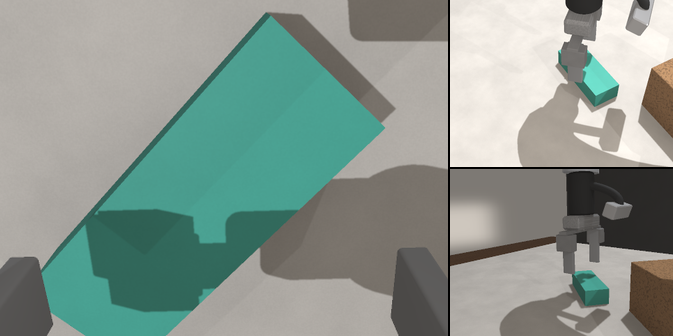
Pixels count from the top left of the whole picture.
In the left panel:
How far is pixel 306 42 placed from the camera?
0.15 meters

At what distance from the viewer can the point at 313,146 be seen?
13.5cm

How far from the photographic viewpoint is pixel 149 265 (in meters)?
0.15

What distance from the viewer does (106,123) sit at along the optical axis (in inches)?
6.55

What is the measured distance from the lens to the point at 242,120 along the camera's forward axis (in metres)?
0.13

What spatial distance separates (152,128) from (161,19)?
0.04m

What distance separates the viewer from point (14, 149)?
17.2cm

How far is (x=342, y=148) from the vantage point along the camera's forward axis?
0.442ft

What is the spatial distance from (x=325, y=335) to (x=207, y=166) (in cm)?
10.4

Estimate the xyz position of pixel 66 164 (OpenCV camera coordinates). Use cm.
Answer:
(-5.8, -0.1, 17.3)

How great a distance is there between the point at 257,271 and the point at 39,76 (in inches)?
4.31

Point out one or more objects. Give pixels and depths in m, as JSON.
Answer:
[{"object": "block", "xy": [207, 193], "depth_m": 0.141}]

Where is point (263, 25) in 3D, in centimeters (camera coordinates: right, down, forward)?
(1.0, -3.8, 12.3)

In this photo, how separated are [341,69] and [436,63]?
3.3 cm

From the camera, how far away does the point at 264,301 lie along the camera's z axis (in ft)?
0.62
